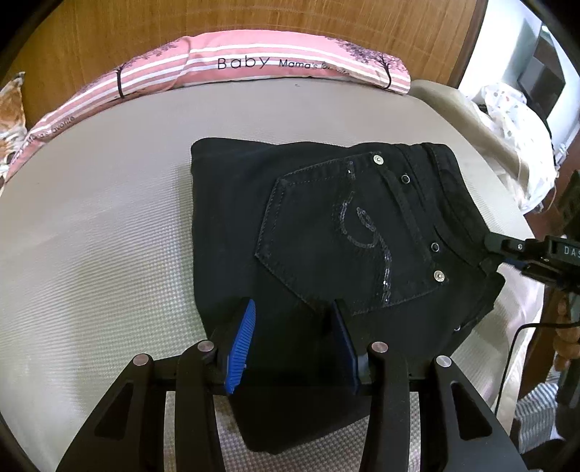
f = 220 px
Input: Determine whether the spot at pixel (x=307, y=284) is located at a distance greater than 68mm from the camera.
Output: Yes.
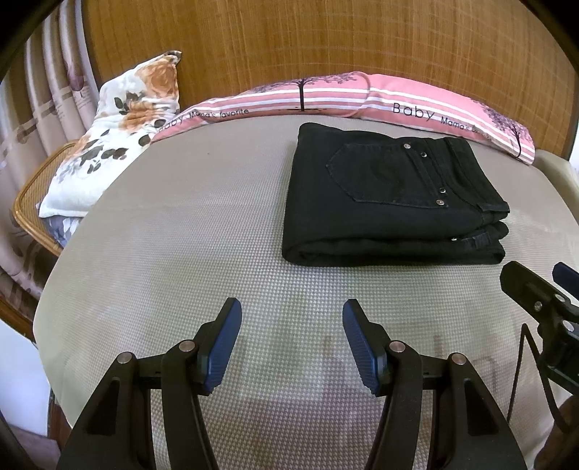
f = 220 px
Input: Determine whether the spot at pixel (x=432, y=218) is located at a distance greater than 100mm from the camera.
Output: Yes.
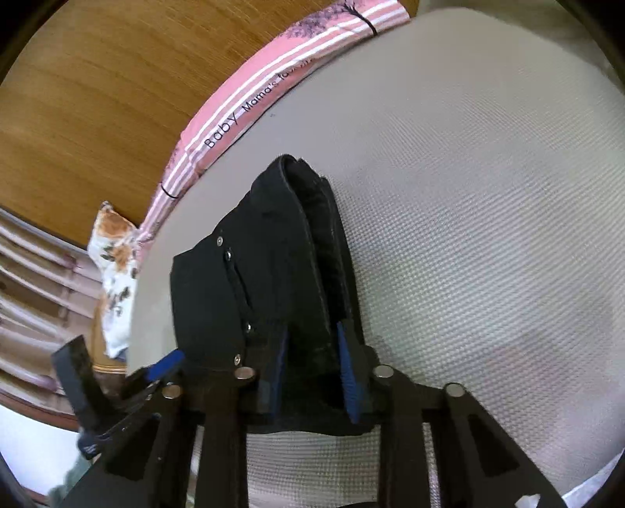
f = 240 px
Input: Determine whether the spot at pixel (x=515, y=271) is located at a distance greater than 200mm from the camera.
Output: No.
